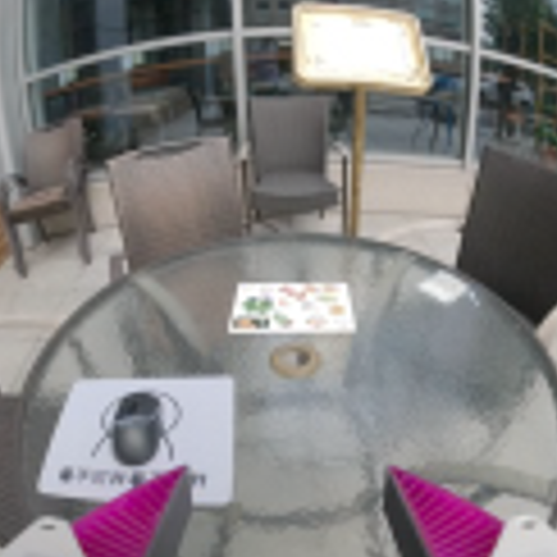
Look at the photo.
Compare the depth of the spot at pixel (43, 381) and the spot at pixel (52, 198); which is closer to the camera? the spot at pixel (43, 381)
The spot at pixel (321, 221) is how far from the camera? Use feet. roughly 9.7 ft
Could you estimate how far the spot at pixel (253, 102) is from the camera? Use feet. roughly 8.2 ft
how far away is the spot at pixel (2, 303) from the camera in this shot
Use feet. roughly 7.4 ft
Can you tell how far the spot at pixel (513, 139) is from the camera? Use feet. roughly 9.6 ft
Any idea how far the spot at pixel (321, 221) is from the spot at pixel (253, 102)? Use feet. roughly 3.3 ft
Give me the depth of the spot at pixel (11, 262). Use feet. roughly 9.1 ft
